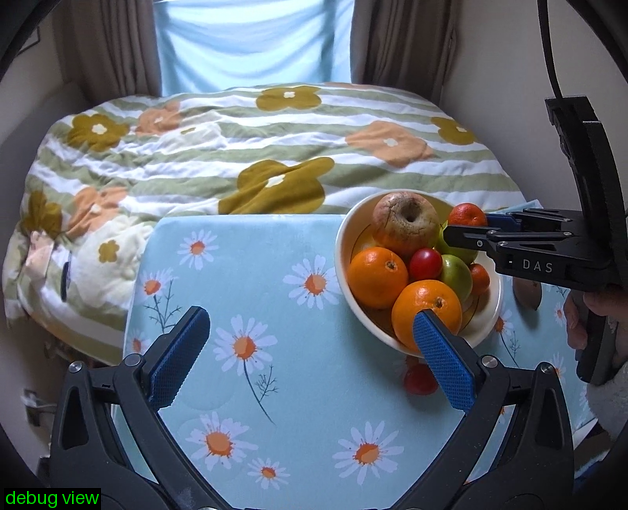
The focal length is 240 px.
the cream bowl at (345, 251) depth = 241 millimetres
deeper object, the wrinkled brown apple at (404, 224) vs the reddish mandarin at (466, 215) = The wrinkled brown apple
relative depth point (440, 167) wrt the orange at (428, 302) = 496 millimetres
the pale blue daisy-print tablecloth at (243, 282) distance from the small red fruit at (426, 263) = 180 millimetres
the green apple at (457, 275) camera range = 193 millimetres
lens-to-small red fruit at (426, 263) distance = 195 millimetres
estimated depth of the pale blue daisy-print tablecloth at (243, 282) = 243 millimetres
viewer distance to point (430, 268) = 194 millimetres
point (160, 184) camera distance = 600 millimetres
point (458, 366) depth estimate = 66 millimetres
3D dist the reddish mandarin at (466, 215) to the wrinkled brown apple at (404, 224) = 60 millimetres
